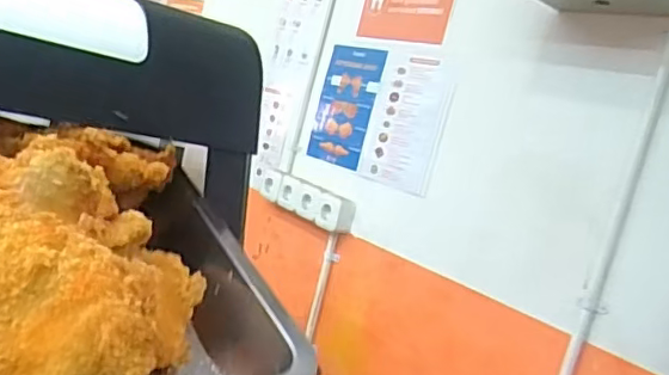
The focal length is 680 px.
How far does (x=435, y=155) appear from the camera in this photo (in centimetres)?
145.6

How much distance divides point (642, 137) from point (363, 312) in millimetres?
669

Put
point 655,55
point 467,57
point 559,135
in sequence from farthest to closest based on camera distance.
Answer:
1. point 467,57
2. point 559,135
3. point 655,55

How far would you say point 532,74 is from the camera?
129.8 centimetres

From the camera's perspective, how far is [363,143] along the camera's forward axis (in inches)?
63.06

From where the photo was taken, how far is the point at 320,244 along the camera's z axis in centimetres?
162.4

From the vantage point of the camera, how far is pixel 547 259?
1241mm

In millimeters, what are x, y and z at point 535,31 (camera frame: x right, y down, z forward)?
(372, -288, 1288)

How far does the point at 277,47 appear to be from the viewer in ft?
6.24

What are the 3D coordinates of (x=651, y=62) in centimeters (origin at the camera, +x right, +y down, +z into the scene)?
(51.0, -20.1, 112.7)

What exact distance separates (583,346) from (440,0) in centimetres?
77.7

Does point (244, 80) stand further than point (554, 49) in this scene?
No

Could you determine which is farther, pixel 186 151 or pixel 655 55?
pixel 655 55

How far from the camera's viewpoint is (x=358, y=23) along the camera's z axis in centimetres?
167.9

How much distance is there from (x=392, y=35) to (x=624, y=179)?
2.140 ft

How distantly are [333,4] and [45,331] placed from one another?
1.57m

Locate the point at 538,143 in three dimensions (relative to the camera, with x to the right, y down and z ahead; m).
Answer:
(0.378, -0.081, 1.289)

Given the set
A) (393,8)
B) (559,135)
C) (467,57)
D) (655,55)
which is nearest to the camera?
(655,55)

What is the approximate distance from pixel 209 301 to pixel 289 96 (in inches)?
57.34

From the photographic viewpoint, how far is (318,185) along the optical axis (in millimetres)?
1671

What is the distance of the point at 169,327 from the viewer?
37.0cm

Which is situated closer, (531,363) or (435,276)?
(531,363)

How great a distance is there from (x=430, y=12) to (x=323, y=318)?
75.4 centimetres
